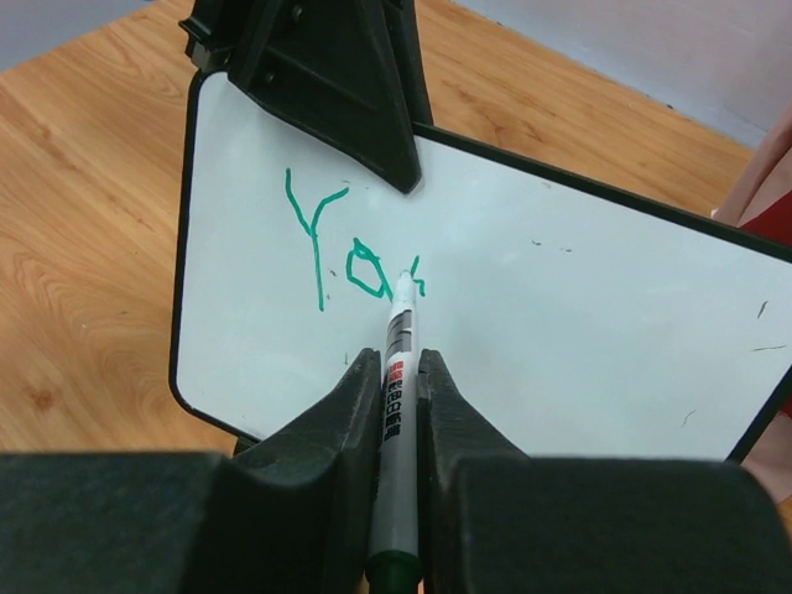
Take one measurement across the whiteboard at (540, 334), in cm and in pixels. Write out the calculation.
True size ≈ 30.0 cm
Endpoints: (179, 239), (781, 398)
Apparent size = √((781 − 179)² + (398 − 239)²) = 623 px
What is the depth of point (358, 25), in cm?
19.3
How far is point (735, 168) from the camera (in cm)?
51.8
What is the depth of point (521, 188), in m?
0.227
